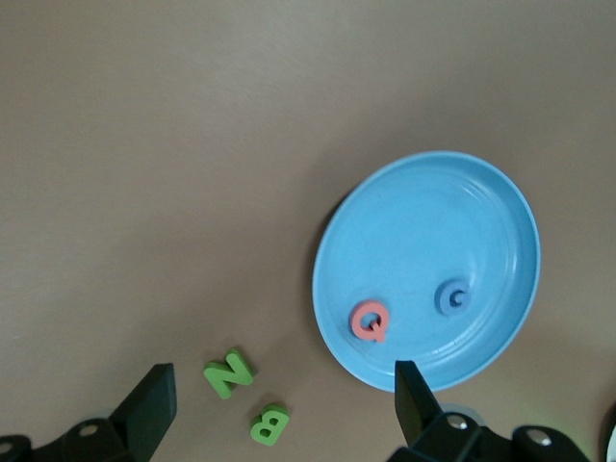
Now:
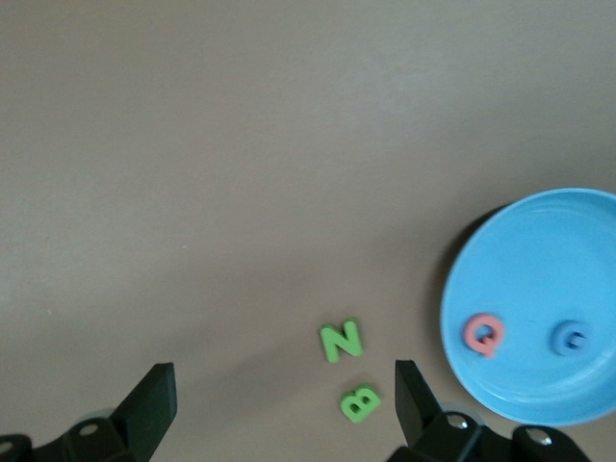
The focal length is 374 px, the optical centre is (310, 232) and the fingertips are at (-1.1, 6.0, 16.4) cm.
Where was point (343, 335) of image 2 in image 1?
[228, 369]
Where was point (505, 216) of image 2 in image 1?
[360, 196]
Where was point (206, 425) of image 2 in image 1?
out of view
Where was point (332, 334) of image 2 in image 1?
[216, 372]
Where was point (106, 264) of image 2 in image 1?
out of view
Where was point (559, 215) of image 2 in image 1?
[413, 181]
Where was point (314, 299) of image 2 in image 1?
[187, 343]
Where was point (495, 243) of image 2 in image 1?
[356, 227]
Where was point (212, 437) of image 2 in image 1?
out of view
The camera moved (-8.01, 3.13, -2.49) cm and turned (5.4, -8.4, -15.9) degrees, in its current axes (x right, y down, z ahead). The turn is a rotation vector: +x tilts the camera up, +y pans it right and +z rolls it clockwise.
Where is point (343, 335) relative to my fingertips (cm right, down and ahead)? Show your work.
Same point in image 1: (228, 369)
Lens distortion: small
Without the rotation = (228, 369) rotated by (-5.4, 8.4, 15.9) degrees = (242, 385)
Parallax in x = 242 - 343 = -101 px
Pixels from centre = 242 - 310 = -68 px
Depth = (focal length * move right - pixels from centre * move ahead) / parallax = (374 * (-8.01) - (-68) * (-2.49)) / (-101) = (-2995.74 - 169.32) / (-101) = -3165.06 / (-101) = 31.3 cm
Right of the camera = (x - centre x) * depth / focal length = (343 - 310) * 31.3 / 374 = 2.8 cm
Down from the camera = (y - centre y) * depth / focal length = (335 - 232) * 31.3 / 374 = 8.6 cm
From the fingertips = (right, down, depth) - fingertips = (2.8, 8.6, 31.3) - (-1.1, 6.0, 16.4) = (3.9, 2.6, 14.9) cm
If I closed now, would that point be between the fingertips? no
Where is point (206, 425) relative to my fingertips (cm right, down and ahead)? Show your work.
Same point in image 1: out of view, so can't triangulate
Estimated depth: about 32.7 cm
Right of the camera: about -9.2 cm
Down from the camera: about 17.1 cm
From the fingertips = (right, down, depth) - fingertips = (-9.2, 17.1, 32.7) - (-1.1, 6.0, 16.4) = (-8.1, 11.1, 16.3) cm
If I closed now, would that point be between the fingertips? no
